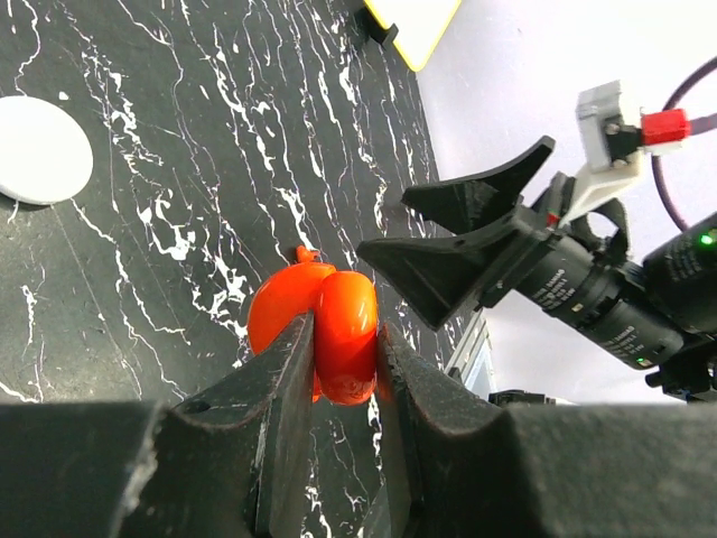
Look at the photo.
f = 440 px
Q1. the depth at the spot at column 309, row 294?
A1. 14.9 cm

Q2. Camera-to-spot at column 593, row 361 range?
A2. 77.7 cm

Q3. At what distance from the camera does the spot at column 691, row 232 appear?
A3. 23.6 cm

